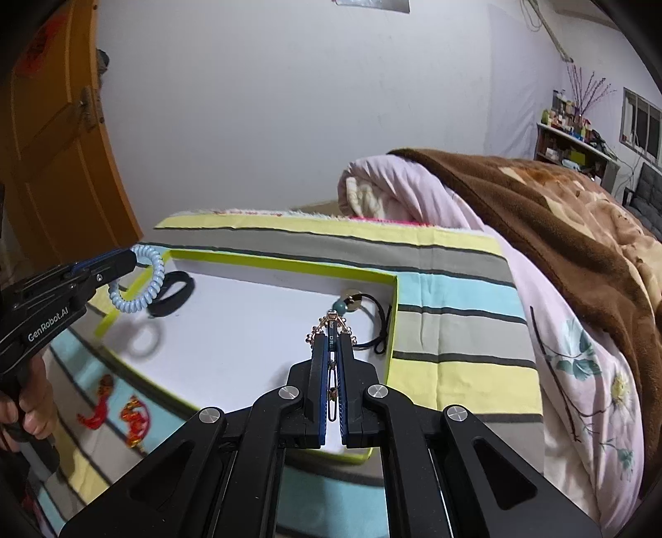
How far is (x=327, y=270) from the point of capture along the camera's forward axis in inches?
9.16

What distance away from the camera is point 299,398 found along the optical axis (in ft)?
0.245

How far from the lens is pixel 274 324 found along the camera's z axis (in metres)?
0.222

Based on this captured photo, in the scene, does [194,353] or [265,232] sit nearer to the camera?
[194,353]

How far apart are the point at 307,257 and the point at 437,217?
0.261 metres

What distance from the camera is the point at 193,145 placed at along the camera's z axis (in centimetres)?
95.4

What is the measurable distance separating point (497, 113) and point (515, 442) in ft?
6.173

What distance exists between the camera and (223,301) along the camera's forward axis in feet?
0.808

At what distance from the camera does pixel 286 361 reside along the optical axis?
194 mm

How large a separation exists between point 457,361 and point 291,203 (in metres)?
1.250

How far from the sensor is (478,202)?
1.398 ft

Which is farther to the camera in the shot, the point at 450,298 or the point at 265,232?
the point at 265,232

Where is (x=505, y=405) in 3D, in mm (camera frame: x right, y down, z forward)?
(133, 97, 140)

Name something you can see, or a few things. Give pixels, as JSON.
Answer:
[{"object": "black band", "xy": [172, 298]}, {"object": "gilt chain", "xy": [331, 325]}]

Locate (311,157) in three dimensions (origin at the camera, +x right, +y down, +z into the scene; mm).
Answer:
(-87, -596, 1161)

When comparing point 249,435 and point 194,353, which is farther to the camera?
point 194,353

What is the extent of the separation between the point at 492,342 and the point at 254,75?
1.235 meters

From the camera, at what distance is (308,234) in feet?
1.076
